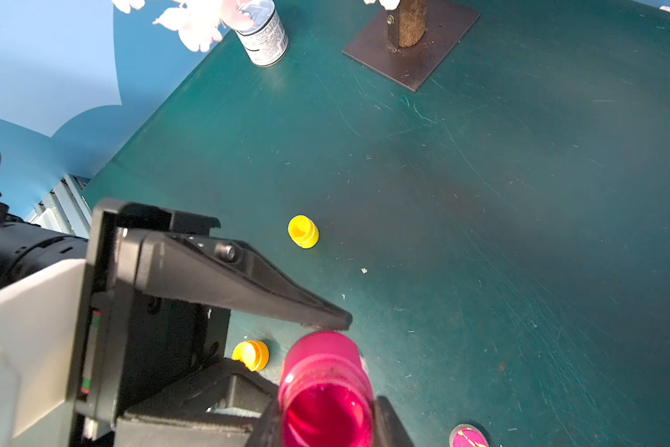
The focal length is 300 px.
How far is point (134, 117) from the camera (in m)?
0.57
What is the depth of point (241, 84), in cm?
52.4
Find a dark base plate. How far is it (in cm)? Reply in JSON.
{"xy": [407, 65], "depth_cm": 43.3}
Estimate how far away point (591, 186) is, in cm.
32.7
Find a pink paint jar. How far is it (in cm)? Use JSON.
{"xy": [325, 387], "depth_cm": 8.7}
